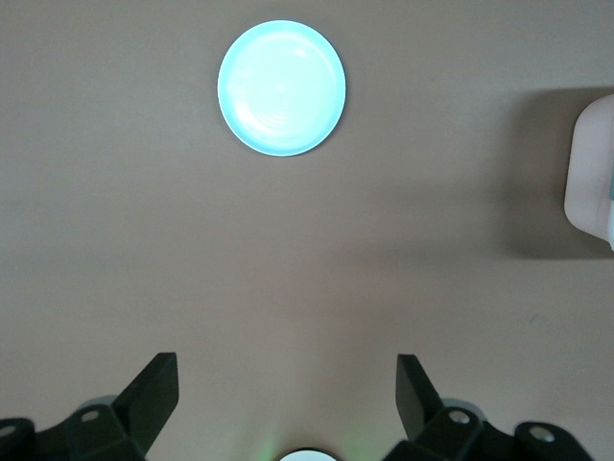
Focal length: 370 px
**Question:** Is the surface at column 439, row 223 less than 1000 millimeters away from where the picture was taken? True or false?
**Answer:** True.

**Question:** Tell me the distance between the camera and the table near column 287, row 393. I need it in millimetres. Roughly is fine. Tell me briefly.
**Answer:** 664 millimeters from the camera.

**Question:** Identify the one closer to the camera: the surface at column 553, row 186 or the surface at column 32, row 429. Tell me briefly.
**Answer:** the surface at column 32, row 429

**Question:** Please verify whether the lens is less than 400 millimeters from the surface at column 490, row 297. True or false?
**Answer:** False.

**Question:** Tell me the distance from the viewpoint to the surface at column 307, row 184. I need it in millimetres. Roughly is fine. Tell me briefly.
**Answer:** Depth: 580 millimeters.

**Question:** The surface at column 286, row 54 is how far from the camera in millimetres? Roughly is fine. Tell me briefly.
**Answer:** It's roughly 532 millimeters from the lens.

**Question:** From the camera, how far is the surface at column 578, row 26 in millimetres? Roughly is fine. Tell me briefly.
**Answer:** Around 517 millimeters.

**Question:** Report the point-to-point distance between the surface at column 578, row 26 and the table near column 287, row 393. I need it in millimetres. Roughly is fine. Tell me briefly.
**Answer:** About 724 millimeters apart.

